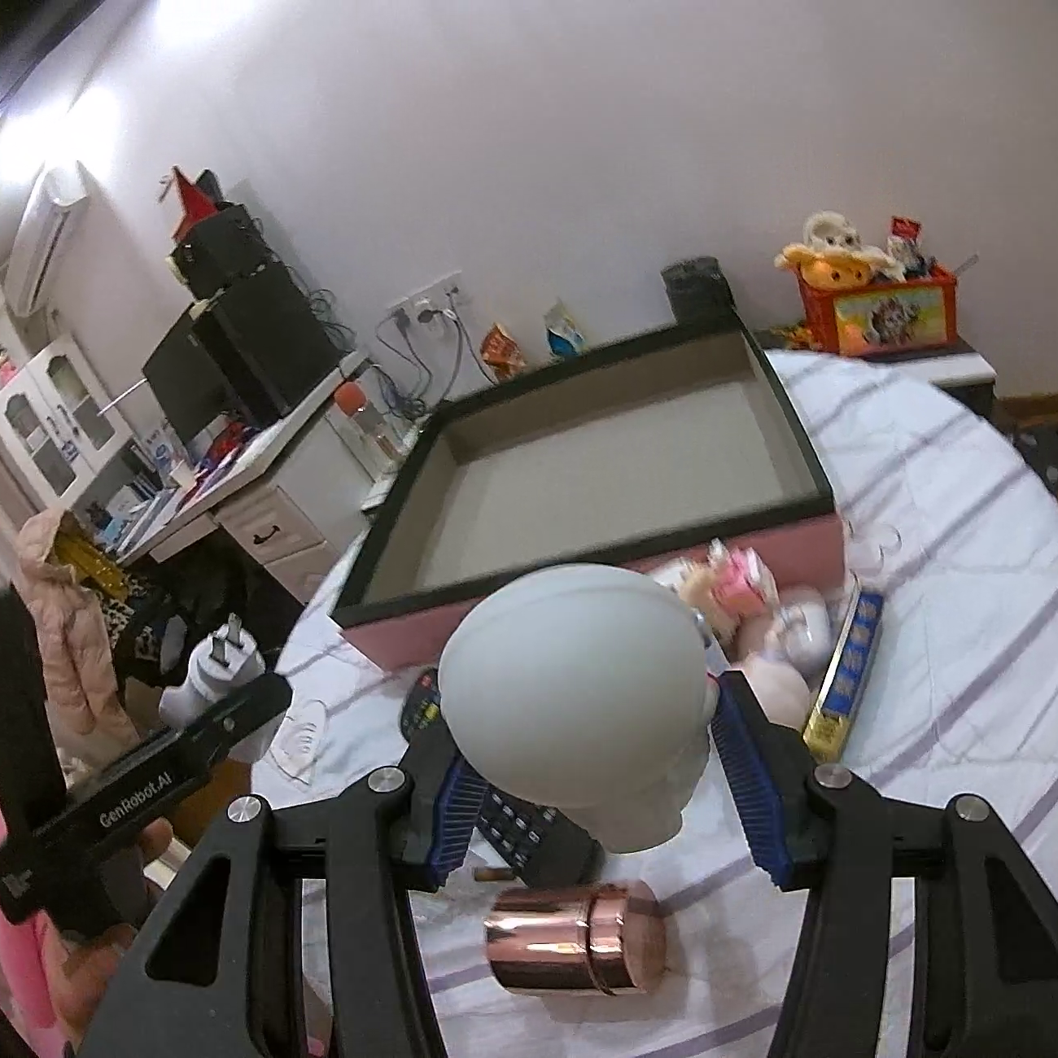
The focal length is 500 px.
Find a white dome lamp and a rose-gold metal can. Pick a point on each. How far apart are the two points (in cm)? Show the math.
White dome lamp: at (575, 684), depth ≈ 7.9 cm
Rose-gold metal can: at (589, 938), depth ≈ 12.4 cm
Offset across the image ≈ 9.8 cm
Depth offset = 12.4 - 7.9 = 4.5 cm
Distance = √(offset across the image² + depth offset²) = √(9.8² + 4.5²) = 10.8 cm
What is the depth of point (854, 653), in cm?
18.1
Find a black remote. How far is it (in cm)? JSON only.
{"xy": [544, 846], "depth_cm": 17.8}
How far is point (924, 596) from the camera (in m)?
0.20
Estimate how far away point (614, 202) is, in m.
0.91
